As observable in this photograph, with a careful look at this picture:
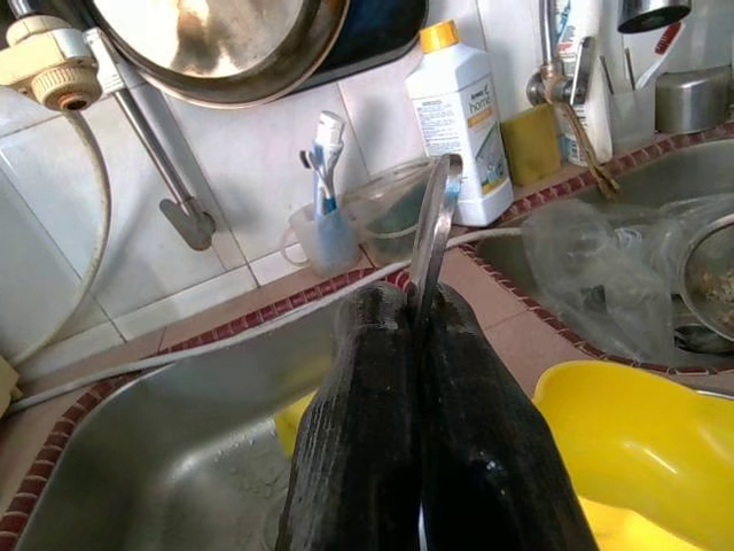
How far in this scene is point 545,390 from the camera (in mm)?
205

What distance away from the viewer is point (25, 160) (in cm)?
50.1

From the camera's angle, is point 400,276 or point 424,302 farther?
point 400,276

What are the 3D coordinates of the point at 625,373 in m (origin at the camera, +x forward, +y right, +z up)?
(0.225, 0.127, -0.049)

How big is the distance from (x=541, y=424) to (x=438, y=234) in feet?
0.108

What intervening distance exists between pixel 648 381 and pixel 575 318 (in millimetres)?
319

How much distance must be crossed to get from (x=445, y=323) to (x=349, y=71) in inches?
20.39

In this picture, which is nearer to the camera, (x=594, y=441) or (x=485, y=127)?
(x=594, y=441)

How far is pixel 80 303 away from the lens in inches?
22.41

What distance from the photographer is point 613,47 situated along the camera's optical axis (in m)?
0.607

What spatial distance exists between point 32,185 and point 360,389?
59.2cm

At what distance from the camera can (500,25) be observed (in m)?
0.566

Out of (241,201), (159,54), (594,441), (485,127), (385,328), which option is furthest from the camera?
(241,201)

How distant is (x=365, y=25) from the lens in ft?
1.606

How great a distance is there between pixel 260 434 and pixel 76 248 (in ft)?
1.030

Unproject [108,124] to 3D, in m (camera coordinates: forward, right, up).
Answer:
(0.505, -0.283, 0.163)

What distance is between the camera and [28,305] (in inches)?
21.95

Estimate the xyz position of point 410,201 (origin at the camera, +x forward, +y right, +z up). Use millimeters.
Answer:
(504, 46, 79)

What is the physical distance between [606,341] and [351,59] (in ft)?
1.376

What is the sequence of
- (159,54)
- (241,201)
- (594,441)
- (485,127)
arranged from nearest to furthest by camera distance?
(594,441) < (159,54) < (485,127) < (241,201)

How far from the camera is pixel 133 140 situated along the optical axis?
51.5cm

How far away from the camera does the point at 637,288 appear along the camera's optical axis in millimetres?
541

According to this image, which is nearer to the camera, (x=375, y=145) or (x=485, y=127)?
(x=485, y=127)
